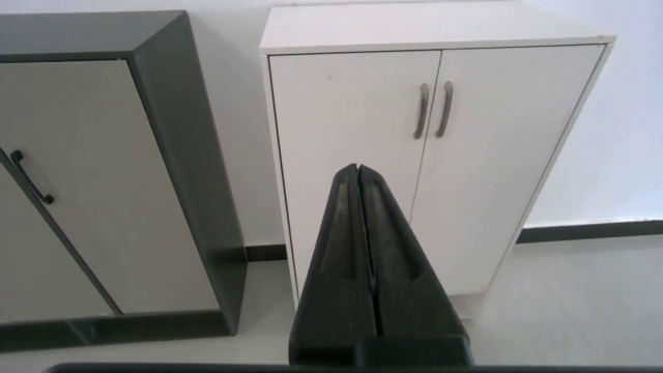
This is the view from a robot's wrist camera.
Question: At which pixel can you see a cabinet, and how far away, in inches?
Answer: 435,155, 24.3 in

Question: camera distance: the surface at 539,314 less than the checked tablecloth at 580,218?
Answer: I don't see the checked tablecloth anywhere in the frame.

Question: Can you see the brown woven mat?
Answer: No

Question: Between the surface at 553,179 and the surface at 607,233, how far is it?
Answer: Estimated: 15.6 in.

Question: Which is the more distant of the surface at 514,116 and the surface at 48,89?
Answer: Probably the surface at 514,116.

